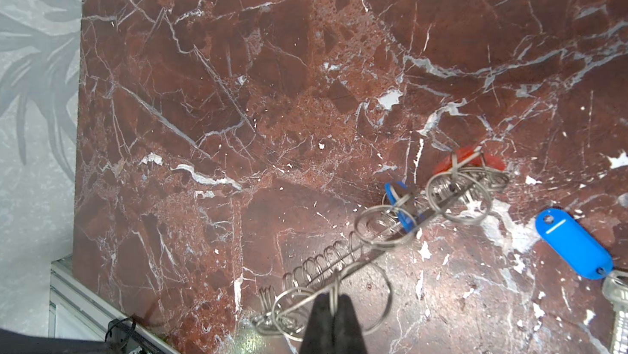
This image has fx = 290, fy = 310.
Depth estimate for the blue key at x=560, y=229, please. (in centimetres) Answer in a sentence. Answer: The camera sees the blue key at x=560, y=229 at a depth of 19.8 centimetres.
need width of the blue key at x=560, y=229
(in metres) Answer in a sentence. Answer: The span of the blue key at x=560, y=229 from edge to edge is 0.023 metres.
